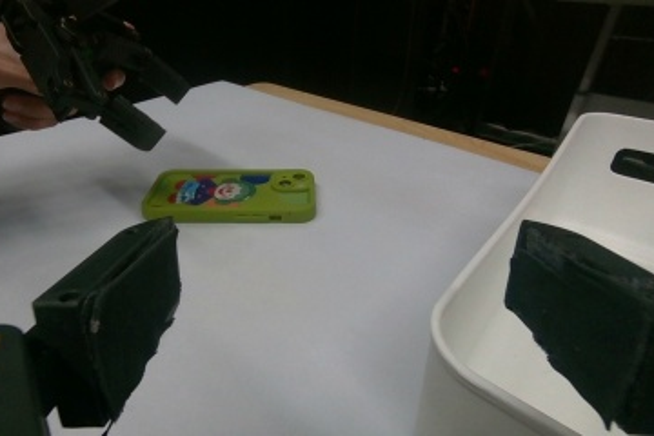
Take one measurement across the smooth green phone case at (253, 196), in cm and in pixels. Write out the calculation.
Real span ≈ 15.1 cm
Edge pixels: (146, 196), (315, 196)
Apparent span = 315 − 146 = 169 px
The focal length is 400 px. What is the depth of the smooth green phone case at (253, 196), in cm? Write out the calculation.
Depth = focal length × real span ÷ apparent span = 400 × 15.1 ÷ 169 = 35.7 cm
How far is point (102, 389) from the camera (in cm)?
6.5
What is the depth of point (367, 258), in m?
0.296
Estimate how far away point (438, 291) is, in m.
0.267
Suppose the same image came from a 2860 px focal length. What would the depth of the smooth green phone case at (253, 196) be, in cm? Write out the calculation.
Depth = focal length × real span ÷ apparent span = 2860 × 15.1 ÷ 169 = 255.5 cm
